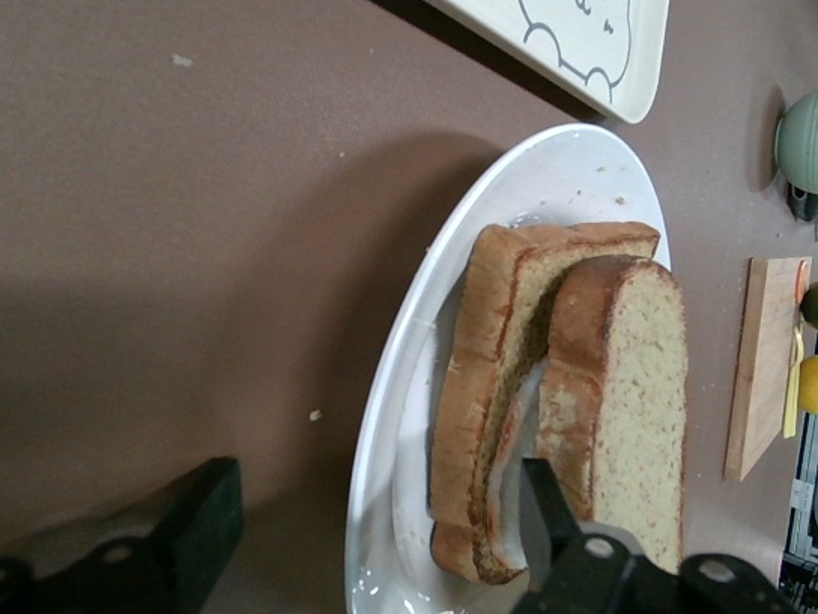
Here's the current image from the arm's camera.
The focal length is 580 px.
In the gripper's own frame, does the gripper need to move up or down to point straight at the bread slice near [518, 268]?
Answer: Up.
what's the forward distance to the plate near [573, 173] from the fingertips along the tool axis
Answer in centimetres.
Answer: 6 centimetres.
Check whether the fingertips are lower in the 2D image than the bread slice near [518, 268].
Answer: Yep.
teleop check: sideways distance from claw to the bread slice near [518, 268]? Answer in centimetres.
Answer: 4 centimetres to the right.
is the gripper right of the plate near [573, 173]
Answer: Nope.
